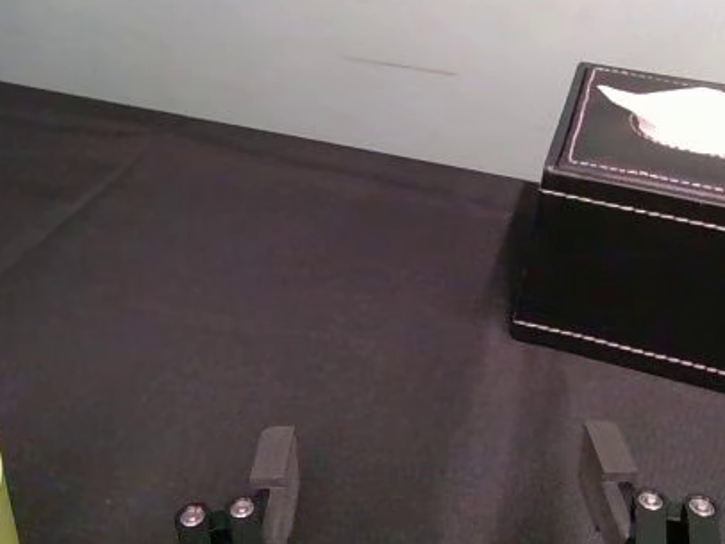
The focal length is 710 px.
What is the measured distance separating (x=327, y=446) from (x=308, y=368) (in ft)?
0.14

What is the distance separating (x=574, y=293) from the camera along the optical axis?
313mm

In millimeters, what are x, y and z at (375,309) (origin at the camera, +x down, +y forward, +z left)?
(18, 356, -7)

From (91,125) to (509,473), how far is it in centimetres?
37.9

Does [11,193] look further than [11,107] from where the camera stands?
No

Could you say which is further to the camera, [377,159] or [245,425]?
[377,159]

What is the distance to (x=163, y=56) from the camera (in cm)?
81.2

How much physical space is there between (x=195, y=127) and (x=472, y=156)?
1.132 ft

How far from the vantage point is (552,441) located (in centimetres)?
29.4

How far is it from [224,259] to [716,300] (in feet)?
0.80

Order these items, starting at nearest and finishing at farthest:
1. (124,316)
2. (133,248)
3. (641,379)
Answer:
(641,379)
(124,316)
(133,248)

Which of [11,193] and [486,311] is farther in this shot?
[11,193]

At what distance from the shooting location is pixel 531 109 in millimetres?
695

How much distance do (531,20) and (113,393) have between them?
1.682 ft

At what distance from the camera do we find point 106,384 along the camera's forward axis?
1.034 feet

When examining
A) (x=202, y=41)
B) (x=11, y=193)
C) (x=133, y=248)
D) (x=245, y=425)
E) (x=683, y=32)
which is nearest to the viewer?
(x=245, y=425)

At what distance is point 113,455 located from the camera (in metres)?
0.29

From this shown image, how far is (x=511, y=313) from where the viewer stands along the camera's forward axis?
13.26 inches

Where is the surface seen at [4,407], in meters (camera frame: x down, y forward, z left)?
(0.056, 0.304, 0.149)

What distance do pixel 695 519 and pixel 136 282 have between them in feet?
0.96

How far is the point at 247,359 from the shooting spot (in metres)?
0.33

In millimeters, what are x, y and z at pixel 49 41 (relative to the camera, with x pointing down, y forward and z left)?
(-282, 854, 383)

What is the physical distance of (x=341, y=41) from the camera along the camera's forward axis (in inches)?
28.48
